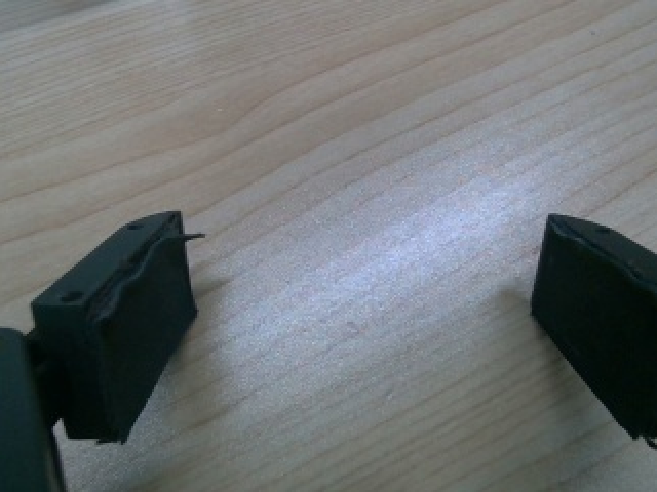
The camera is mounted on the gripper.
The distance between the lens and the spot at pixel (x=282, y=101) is 13.0 centimeters.
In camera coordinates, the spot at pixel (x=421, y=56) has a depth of 13.8 centimeters.
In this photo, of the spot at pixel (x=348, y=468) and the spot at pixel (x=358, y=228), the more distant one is the spot at pixel (x=358, y=228).
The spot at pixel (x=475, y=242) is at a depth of 11.1 centimeters.
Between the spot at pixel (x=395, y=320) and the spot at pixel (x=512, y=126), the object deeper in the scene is the spot at pixel (x=512, y=126).
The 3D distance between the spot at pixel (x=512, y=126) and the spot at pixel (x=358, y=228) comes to 5.6 centimeters.
